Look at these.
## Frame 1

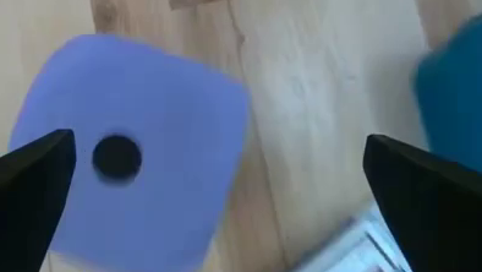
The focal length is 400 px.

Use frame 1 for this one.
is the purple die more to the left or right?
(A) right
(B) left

(B) left

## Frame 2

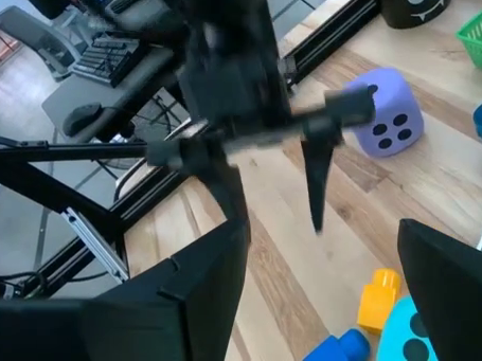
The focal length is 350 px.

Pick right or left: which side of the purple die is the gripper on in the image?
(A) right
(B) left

(B) left

